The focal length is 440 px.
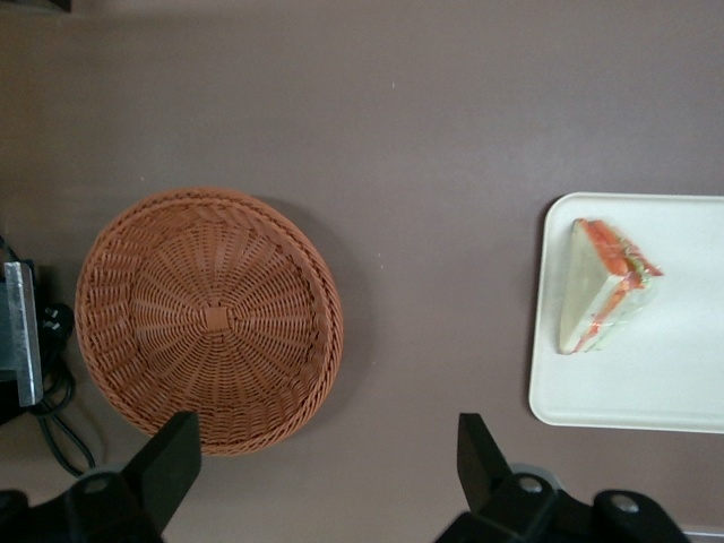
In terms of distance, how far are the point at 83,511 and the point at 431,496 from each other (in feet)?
1.695

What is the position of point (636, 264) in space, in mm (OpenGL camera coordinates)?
(255, 12, -411)

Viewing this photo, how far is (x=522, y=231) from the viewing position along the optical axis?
19.19 inches

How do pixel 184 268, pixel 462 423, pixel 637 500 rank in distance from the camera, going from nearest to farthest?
pixel 637 500 → pixel 462 423 → pixel 184 268

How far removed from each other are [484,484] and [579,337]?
1.401ft

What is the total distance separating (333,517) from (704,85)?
0.646 meters

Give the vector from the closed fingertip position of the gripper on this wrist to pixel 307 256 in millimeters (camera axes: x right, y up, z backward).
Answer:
(-47, 74, -282)

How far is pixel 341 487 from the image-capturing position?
1.791ft

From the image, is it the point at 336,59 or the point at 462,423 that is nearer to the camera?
the point at 462,423

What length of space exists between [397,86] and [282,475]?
1.579 ft

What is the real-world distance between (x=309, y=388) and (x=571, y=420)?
309 mm

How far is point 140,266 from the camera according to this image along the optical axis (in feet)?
1.649

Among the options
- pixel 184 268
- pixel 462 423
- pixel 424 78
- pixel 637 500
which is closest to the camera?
pixel 637 500

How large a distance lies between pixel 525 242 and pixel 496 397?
185 millimetres

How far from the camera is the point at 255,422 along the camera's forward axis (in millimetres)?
500

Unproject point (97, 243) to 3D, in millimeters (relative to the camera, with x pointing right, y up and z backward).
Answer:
(-282, 35, -459)

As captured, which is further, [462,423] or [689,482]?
[689,482]

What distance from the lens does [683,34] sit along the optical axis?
449 mm

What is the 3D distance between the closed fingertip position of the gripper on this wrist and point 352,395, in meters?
0.374

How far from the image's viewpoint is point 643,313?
492 millimetres

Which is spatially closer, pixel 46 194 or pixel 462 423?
pixel 462 423

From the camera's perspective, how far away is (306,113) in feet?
1.577

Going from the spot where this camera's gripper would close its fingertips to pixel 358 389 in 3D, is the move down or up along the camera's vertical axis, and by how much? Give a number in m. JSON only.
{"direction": "down", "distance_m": 0.082}

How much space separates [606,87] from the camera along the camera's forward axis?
0.460 m

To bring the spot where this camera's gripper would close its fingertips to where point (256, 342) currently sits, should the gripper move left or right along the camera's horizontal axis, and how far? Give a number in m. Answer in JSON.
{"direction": "left", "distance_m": 0.115}

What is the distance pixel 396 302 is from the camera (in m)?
0.507

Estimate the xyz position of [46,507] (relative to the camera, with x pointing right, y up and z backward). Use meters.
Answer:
(-0.076, -0.055, -0.105)
